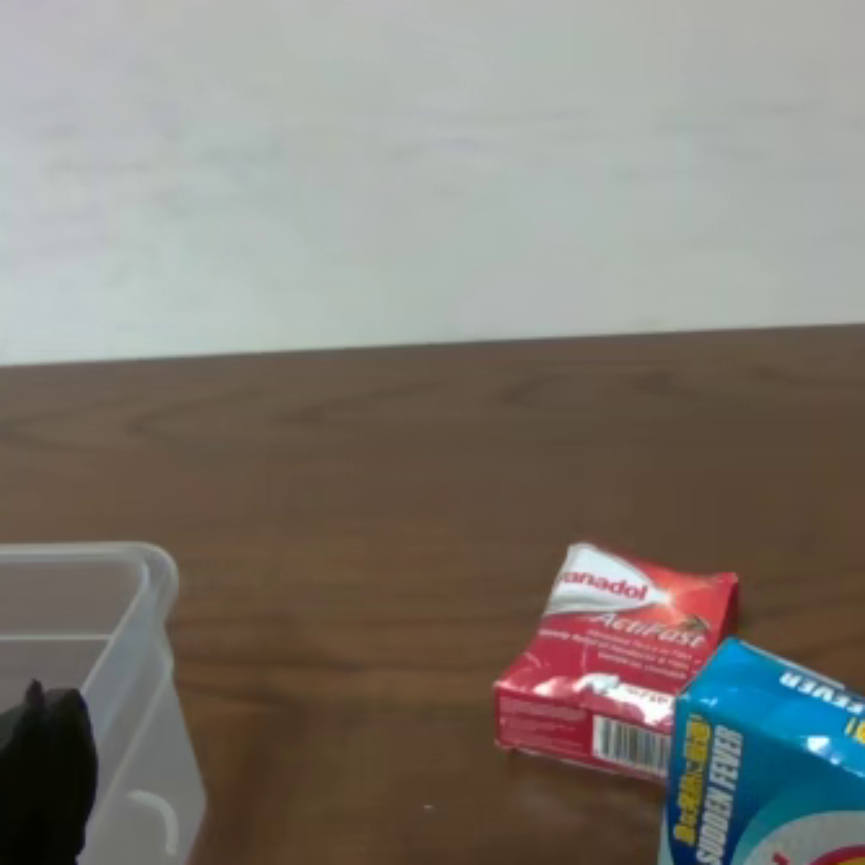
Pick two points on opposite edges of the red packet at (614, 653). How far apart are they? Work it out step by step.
Physical span ≈ 8.0 cm
Endpoints: (589, 768), (635, 563)
Apparent span = √((635 - 589)² + (768 - 563)²) = 210 px
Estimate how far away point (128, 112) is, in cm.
53.4
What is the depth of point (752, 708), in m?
0.179
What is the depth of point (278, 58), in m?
0.520
